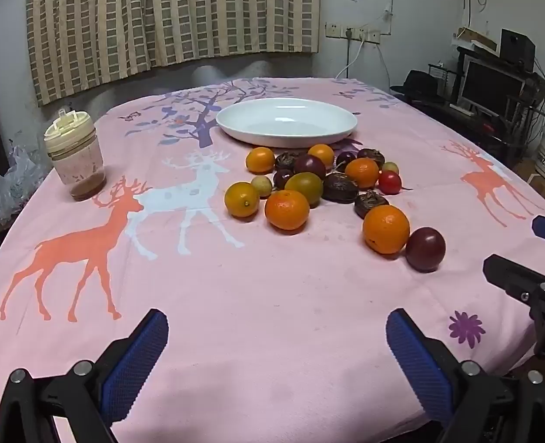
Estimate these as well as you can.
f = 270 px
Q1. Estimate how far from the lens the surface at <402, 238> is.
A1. Its depth is about 21.6 centimetres.

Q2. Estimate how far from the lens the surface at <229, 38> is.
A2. Its depth is about 99.5 centimetres.

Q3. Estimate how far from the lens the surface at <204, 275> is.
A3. Its depth is about 22.1 centimetres.

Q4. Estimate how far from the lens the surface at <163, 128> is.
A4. Its depth is about 51.9 centimetres.

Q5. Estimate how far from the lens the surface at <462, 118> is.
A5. Its depth is about 94.1 centimetres.

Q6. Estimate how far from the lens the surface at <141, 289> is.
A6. Its depth is about 20.8 centimetres.

